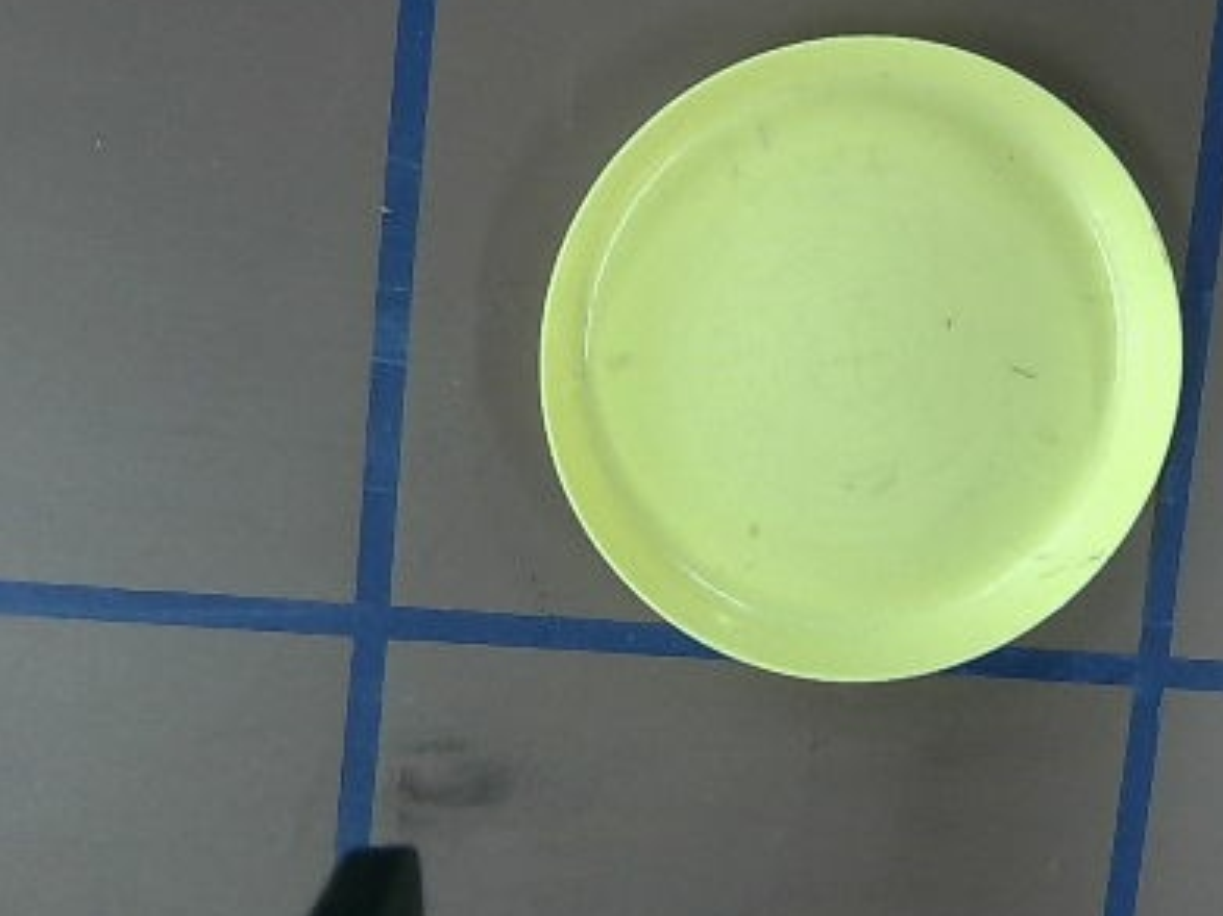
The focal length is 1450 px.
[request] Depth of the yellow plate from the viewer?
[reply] about 42.6 cm
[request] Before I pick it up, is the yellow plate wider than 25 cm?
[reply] no
